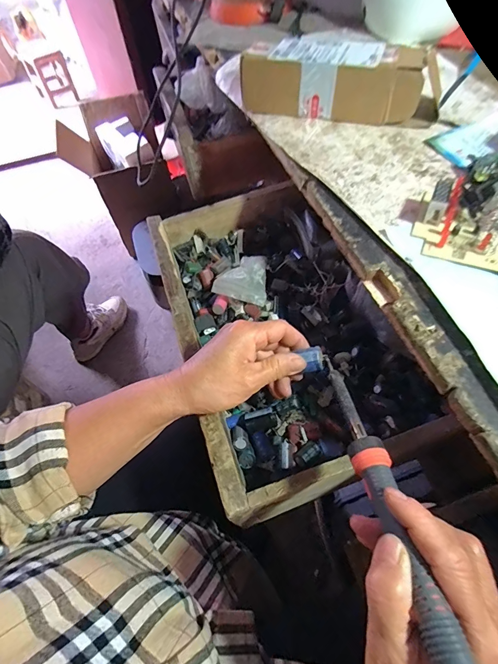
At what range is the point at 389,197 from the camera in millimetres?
358

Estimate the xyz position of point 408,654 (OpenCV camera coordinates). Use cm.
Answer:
(8.2, 16.5, 18.1)

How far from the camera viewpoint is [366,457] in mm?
241

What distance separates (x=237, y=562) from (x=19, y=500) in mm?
300

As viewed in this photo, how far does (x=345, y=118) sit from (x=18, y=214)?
2.082 m

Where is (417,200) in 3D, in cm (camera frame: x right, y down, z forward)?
(16.7, -13.0, 35.0)

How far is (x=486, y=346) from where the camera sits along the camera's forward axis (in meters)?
0.259

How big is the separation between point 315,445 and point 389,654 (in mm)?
199

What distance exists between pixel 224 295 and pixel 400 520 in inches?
12.20

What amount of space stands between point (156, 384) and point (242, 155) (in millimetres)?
468

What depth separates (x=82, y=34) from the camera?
1527 millimetres

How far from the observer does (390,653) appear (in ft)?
0.594

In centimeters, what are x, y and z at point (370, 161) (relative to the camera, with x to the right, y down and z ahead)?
(13.3, -18.7, 38.7)

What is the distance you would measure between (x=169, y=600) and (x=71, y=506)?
0.364 ft

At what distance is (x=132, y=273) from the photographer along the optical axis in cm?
143.4

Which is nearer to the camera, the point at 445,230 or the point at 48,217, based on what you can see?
the point at 445,230

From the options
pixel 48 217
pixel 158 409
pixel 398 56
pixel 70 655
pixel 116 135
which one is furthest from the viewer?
pixel 48 217

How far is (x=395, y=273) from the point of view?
1.009 feet

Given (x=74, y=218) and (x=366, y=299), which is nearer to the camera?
(x=366, y=299)

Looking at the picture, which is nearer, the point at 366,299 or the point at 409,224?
the point at 409,224

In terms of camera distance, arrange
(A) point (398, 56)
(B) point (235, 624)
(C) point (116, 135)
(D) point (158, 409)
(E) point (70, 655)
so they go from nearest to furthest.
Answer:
(E) point (70, 655), (D) point (158, 409), (B) point (235, 624), (A) point (398, 56), (C) point (116, 135)

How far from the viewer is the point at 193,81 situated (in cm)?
61.3

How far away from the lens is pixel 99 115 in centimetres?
130.4
